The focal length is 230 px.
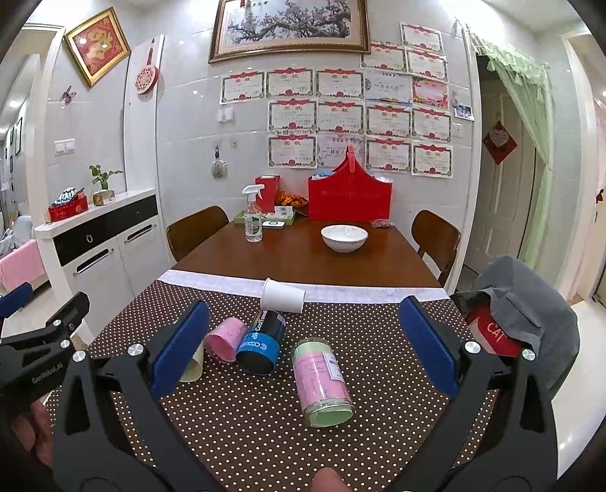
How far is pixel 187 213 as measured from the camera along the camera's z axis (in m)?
1.48

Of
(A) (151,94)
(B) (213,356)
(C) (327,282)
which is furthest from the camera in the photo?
(A) (151,94)

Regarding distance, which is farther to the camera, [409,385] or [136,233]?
[136,233]

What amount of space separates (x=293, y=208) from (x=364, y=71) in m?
0.90

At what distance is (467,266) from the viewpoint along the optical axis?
87.03 inches

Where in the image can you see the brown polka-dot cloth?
(265,435)

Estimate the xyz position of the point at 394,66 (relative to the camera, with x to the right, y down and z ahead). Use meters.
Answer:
(0.518, -0.974, 1.031)

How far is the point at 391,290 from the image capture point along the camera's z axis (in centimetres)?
57.6

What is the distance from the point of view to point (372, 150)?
1231 mm

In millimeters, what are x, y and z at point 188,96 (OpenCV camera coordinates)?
(-764, -899, 1196)

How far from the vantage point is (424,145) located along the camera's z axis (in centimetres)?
118.2

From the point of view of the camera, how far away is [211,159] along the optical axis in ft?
4.37

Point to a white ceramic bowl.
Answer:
(344, 237)

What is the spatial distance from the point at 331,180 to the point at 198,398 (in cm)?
103.2

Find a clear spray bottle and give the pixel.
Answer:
[253,214]

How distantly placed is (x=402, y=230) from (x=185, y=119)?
62.19 inches

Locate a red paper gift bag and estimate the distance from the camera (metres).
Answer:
[349, 197], 1.127 metres

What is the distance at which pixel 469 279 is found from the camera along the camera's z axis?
2022mm

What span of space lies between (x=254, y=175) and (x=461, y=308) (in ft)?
4.08

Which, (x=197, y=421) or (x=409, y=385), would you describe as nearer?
(x=197, y=421)

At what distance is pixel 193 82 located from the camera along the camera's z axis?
1159mm
